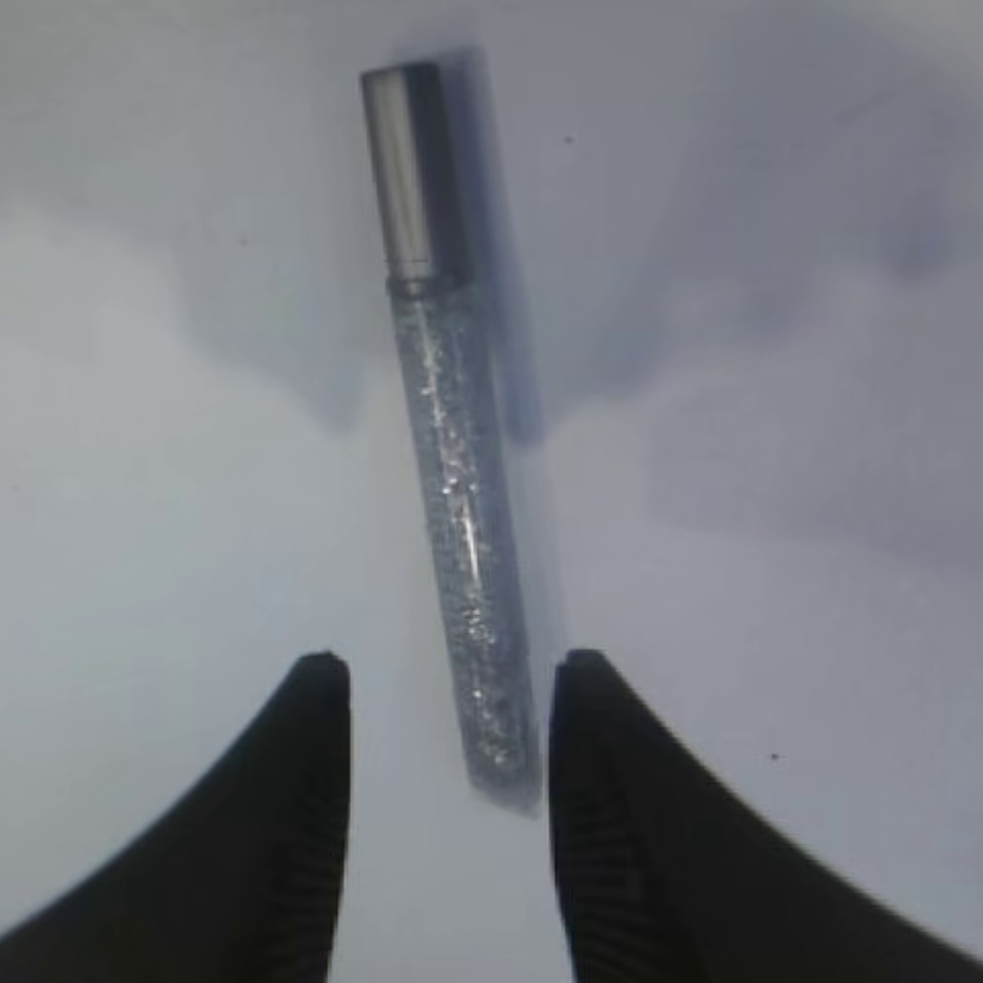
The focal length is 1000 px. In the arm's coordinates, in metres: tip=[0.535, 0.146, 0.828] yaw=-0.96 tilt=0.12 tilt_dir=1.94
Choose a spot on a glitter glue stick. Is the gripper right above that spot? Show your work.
Glitter glue stick: at (449, 449)
Where the gripper would land: (479, 546)
Gap right in the picture ≈ -0.006 m
Gap up in the picture ≈ 0.016 m
Picture right, in the arm's axes = (cos(yaw), sin(yaw)) = (cos(-0.96), sin(-0.96)) = (0.574, -0.819)
Picture up, in the arm's axes = (-sin(yaw), cos(yaw)) = (0.819, 0.574)
Move = gap right × picture right + gap up × picture up = -0.006 × (0.574, -0.819) + 0.016 × (0.819, 0.574) = (0.010, 0.014) m
Target = tip + move = (0.535, 0.146) + (0.010, 0.014) = (0.545, 0.160) m
Distance to move = √(0.010² + 0.014²) = 0.017 m
Lined up (within 0.02 m)? 0.017 < 0.02, so yes
